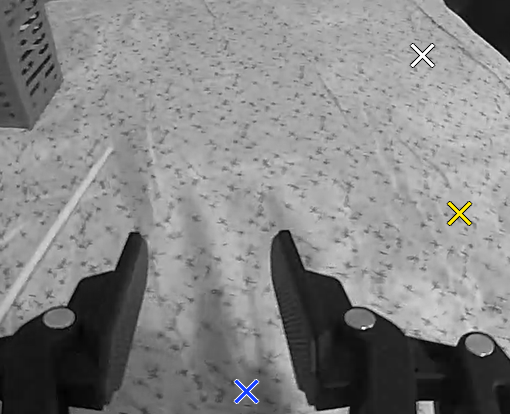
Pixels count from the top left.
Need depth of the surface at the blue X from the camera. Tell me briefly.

About 0.177 m from the camera.

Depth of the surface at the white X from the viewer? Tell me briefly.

Somewhere near 0.358 m.

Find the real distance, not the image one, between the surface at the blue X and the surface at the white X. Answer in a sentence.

My estimate is 0.334 m.

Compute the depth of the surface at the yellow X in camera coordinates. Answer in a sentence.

The camera is 0.241 m from the surface at the yellow X.

